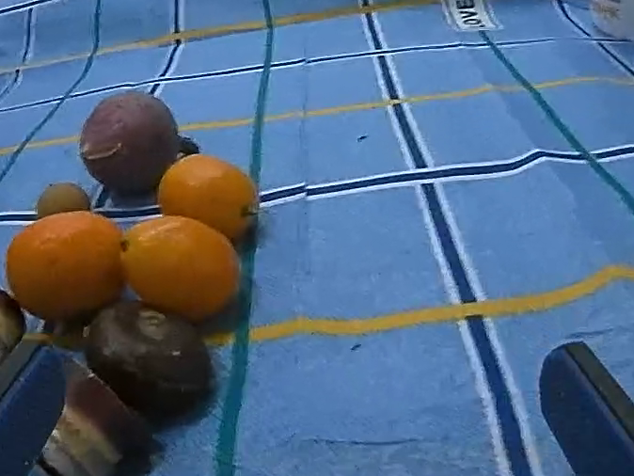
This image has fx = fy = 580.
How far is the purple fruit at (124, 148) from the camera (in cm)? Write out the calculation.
Actual size ≈ 4.7 cm
Edges: (101, 183), (158, 100)
Size in pixels = √((158 − 101)² + (183 − 100)²) = 101 px
Distance from the camera = focal length × actual size ÷ size in pixels = 580 × 4.7 ÷ 101 = 27.0 cm
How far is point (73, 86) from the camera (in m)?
0.428
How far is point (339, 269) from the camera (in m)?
0.207
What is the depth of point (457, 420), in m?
0.144
